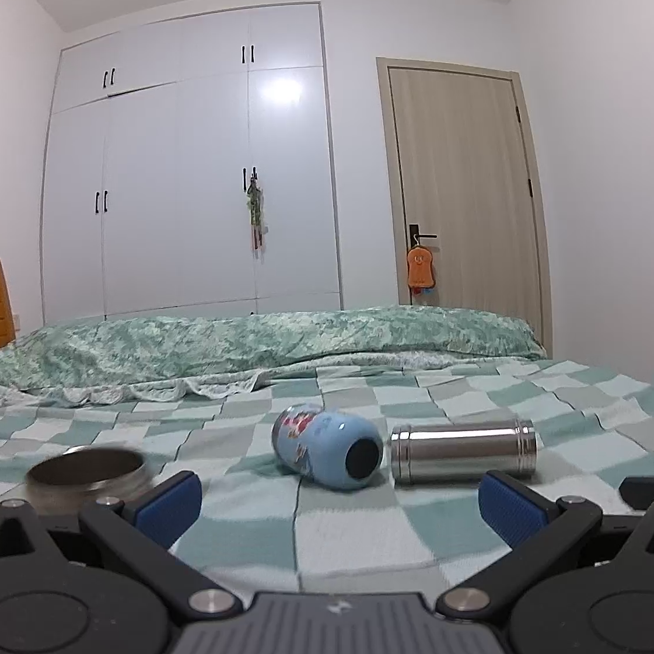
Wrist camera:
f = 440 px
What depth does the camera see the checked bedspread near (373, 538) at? 33.4 centimeters.
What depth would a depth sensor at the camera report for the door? 223.7 centimeters.
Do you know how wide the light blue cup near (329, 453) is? 7.9 centimeters.
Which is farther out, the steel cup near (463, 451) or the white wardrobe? The white wardrobe.
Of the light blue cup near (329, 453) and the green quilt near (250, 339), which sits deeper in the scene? The green quilt.
